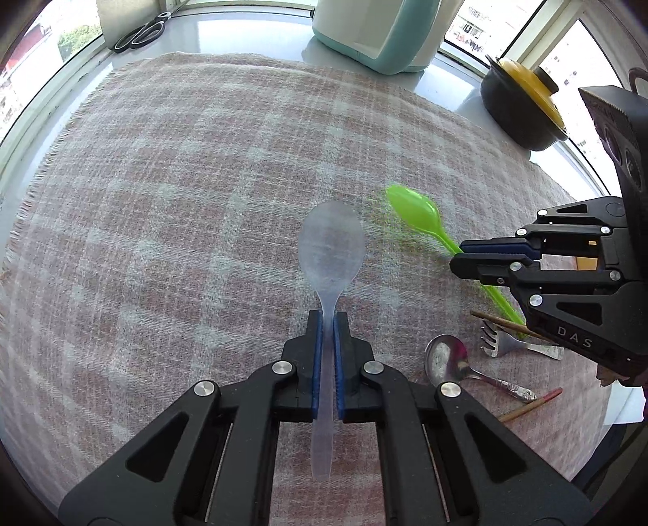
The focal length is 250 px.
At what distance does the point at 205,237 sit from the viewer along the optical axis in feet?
0.423

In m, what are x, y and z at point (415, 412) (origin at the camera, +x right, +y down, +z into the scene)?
(0.025, 0.044, 0.056)

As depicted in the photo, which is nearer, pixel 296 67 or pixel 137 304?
pixel 137 304

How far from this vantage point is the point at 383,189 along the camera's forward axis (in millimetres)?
165

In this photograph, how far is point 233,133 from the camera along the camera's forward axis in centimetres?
15.5

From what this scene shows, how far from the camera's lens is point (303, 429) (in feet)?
0.353

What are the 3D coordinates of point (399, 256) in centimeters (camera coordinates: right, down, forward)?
(4.6, 0.1, 15.1)

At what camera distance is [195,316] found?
0.376 feet

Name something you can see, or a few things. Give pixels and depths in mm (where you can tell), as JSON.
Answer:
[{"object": "fork", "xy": [502, 340], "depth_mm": 149}, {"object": "metal spoon", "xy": [446, 358], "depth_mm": 133}, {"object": "checked cloth", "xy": [182, 202], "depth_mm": 132}, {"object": "clear plastic spoon", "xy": [331, 247]}]

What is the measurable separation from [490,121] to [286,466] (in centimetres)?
42.6

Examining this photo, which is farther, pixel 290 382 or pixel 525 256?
pixel 525 256

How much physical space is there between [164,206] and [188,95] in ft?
0.378

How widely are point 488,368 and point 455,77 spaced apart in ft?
1.346

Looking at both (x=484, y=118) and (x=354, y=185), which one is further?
(x=484, y=118)

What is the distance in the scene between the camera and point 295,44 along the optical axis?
0.220m

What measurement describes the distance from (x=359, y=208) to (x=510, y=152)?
256 mm

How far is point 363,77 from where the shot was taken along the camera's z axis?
0.212 metres

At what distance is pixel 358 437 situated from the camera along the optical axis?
11.1 centimetres
